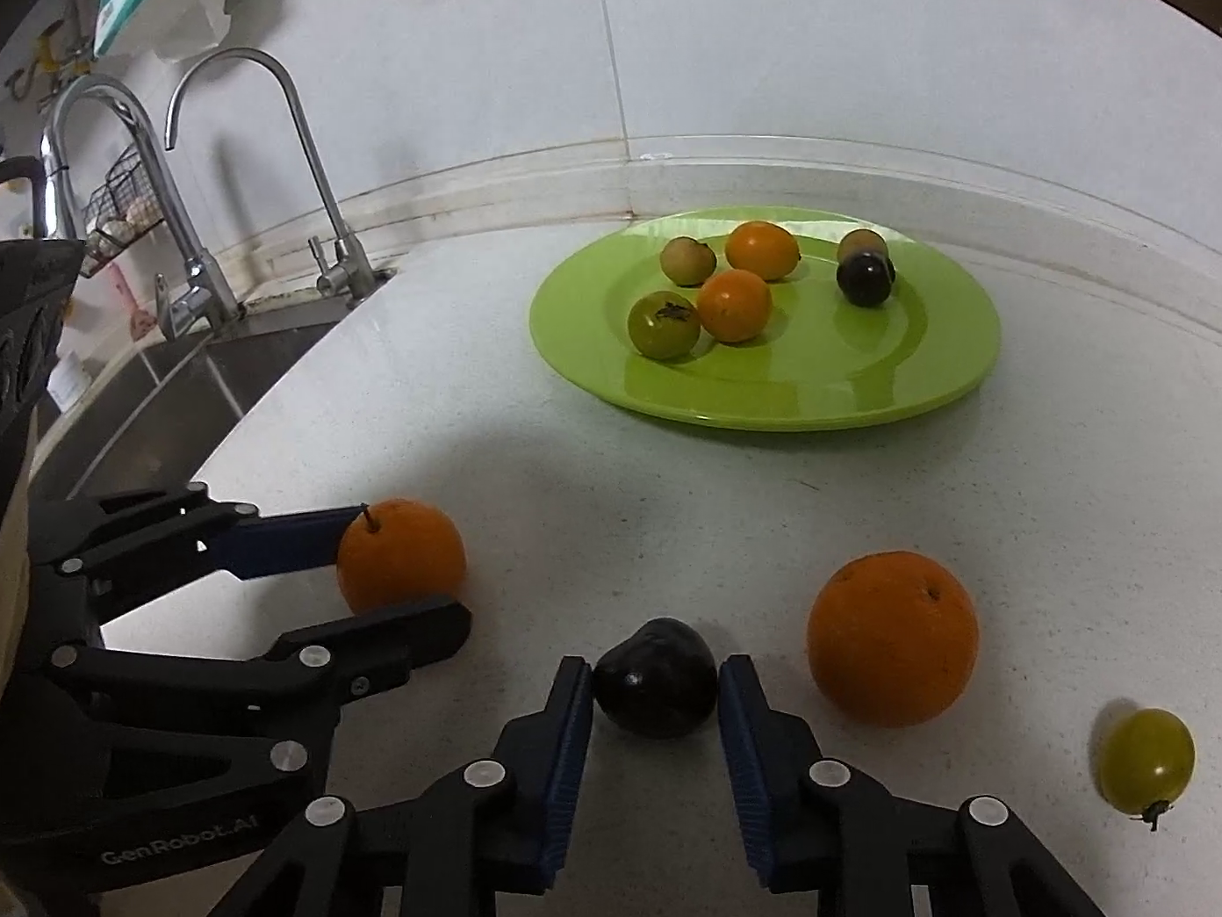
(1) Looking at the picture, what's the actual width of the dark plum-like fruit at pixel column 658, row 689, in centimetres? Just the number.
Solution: 2.8
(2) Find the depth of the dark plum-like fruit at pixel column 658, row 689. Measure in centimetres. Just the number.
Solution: 11.1
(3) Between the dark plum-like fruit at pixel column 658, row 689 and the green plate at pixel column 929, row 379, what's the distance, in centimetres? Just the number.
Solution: 14.6
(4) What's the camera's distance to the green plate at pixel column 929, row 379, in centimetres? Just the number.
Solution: 17.3
